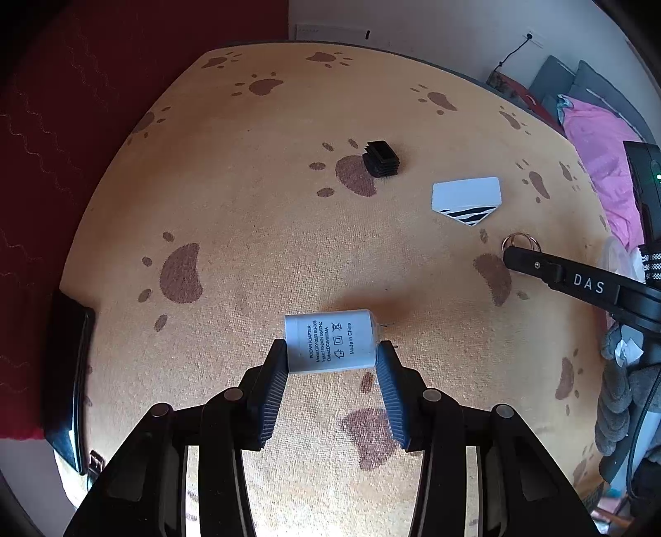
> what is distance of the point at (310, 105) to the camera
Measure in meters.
About 0.218 meters from the camera.
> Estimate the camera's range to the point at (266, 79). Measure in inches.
Somewhere near 9.1 inches.
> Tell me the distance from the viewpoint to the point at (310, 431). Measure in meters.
Roughly 0.138 meters.
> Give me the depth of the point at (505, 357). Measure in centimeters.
Depth: 16.2 centimeters.
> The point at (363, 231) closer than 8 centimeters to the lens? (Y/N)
N
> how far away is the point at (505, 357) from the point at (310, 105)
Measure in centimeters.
About 29.7 centimeters.
